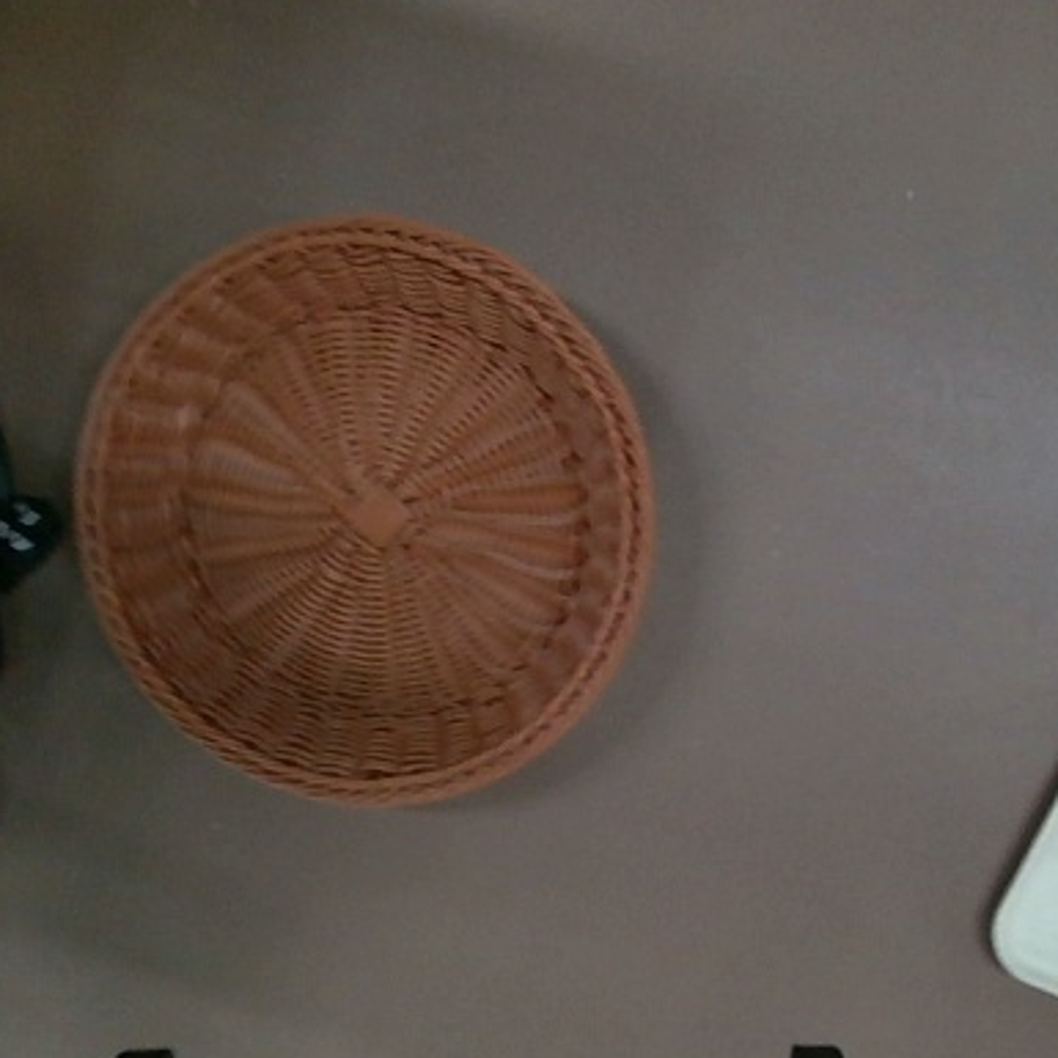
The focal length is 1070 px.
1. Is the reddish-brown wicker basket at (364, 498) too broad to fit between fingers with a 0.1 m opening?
yes
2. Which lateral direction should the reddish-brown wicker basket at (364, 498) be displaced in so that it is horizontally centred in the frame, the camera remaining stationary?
right
